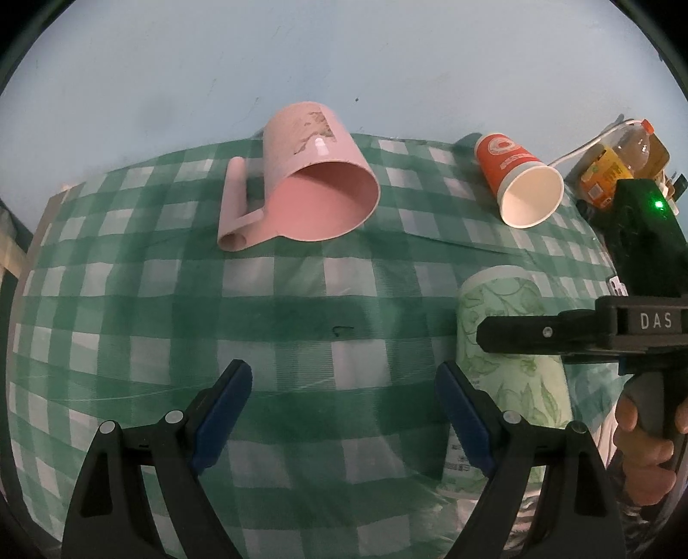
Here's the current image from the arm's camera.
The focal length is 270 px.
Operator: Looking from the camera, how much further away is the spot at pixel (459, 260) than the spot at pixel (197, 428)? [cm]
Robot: 15.0 cm
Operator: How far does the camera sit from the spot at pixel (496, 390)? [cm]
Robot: 11.2 cm
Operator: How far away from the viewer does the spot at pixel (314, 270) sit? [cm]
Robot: 18.4 cm
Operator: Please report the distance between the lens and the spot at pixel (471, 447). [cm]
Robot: 6.7 cm
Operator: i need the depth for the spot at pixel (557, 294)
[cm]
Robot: 22.6 cm
